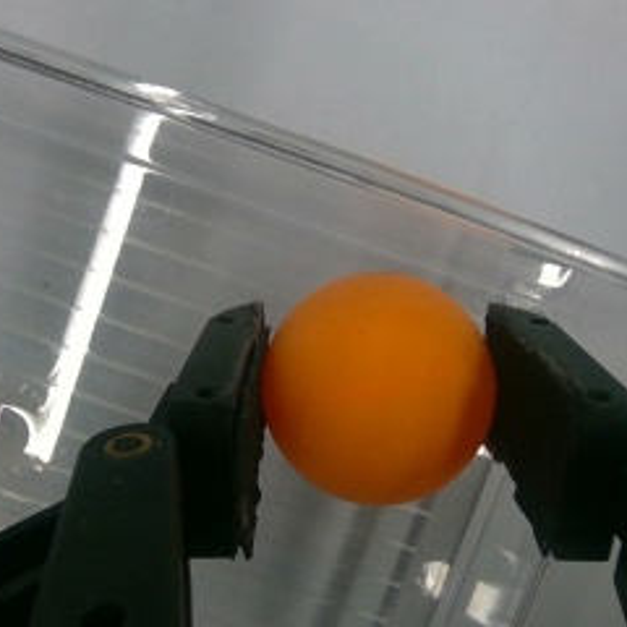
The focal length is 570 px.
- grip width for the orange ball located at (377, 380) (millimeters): 35
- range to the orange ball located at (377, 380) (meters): 0.07
